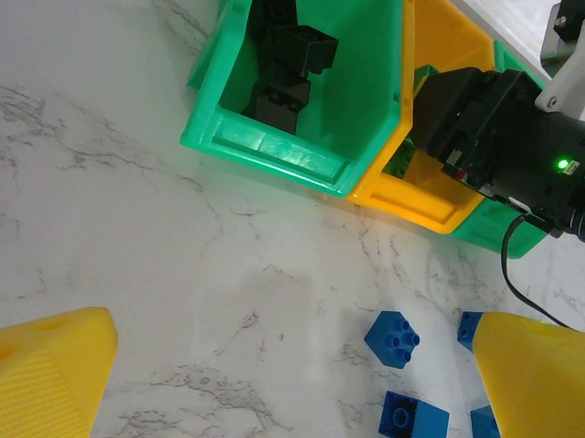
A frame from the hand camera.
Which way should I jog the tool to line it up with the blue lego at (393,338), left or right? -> Should be right.
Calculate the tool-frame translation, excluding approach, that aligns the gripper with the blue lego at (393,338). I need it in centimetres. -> You'd move 7.4 centimetres right and 13.9 centimetres down.
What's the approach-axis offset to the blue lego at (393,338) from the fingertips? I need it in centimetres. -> Something like 12.1 centimetres.
